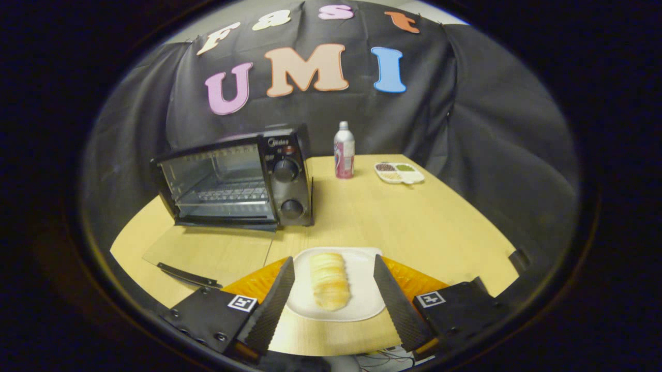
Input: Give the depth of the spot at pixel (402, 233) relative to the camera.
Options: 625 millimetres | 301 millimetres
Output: 301 millimetres
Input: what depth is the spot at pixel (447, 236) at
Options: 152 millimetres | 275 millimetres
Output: 275 millimetres
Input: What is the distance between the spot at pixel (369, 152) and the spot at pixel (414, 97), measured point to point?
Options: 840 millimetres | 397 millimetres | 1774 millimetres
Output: 397 millimetres
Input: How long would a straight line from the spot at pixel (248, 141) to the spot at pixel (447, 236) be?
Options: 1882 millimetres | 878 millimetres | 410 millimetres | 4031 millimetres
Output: 410 millimetres
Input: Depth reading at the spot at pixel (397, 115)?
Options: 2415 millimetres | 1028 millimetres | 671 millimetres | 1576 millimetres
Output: 671 millimetres
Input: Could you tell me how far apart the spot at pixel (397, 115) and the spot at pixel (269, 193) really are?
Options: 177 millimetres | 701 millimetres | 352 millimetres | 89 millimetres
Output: 701 millimetres
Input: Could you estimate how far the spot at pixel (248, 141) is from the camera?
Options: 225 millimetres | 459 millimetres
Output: 225 millimetres
